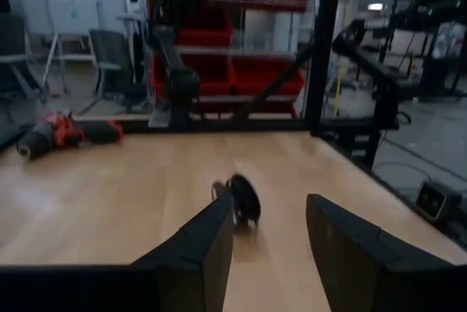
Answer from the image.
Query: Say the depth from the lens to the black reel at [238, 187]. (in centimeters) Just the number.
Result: 37.1
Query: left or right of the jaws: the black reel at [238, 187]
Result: left
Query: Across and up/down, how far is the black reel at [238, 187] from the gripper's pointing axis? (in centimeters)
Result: 2.0 left and 10.8 down
